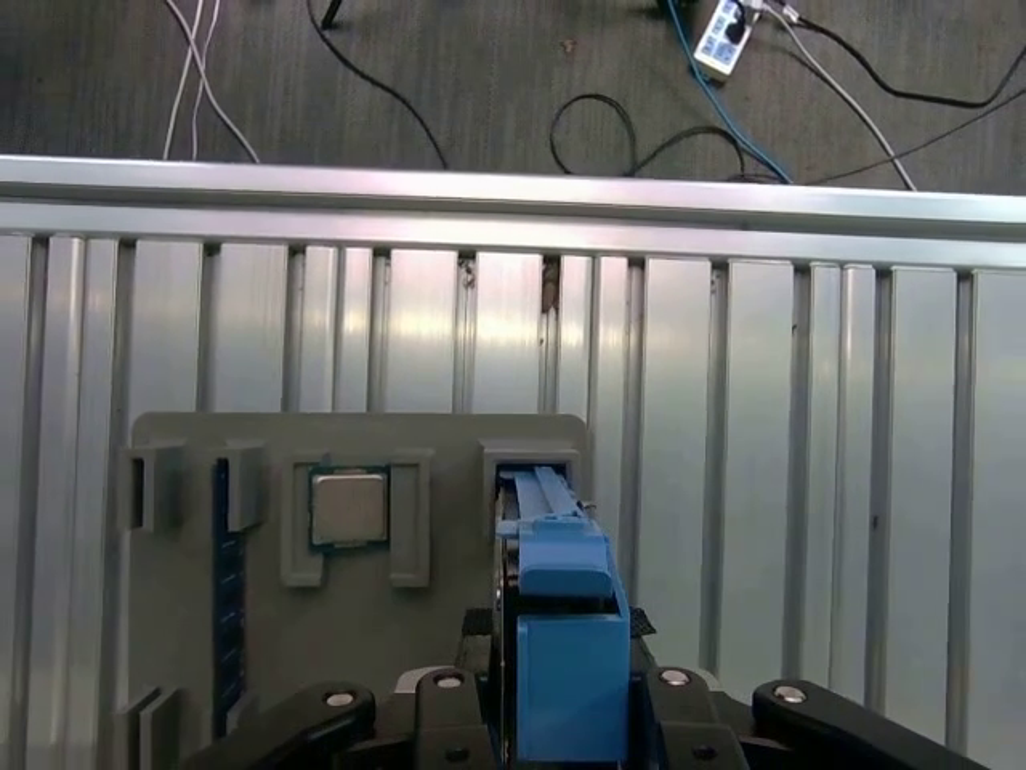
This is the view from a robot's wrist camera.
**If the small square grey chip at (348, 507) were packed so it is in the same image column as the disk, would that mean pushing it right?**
yes

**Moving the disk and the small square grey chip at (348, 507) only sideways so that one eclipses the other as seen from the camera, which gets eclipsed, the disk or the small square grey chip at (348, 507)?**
the small square grey chip

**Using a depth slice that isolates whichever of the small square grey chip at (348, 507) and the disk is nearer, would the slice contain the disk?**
yes

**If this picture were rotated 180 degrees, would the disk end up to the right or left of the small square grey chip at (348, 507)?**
left

